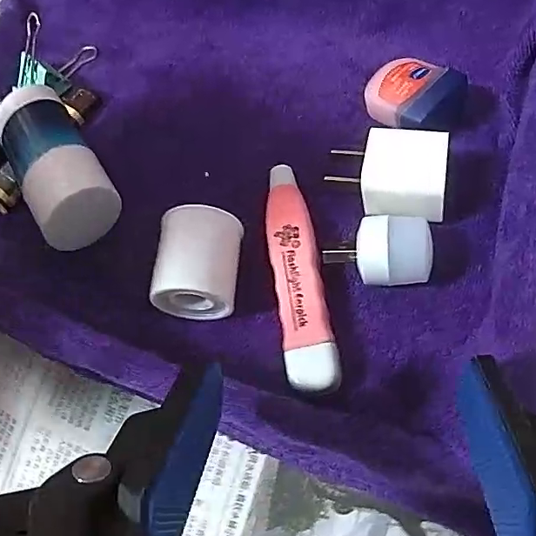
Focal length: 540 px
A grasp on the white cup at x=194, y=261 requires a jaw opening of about 0.028 m.
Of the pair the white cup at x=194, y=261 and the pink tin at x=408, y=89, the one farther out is the pink tin.
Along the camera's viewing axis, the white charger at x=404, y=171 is 0.177 m out.
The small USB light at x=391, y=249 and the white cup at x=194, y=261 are 0.063 m apart.
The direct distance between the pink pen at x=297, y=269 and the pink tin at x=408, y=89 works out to 0.084 m.
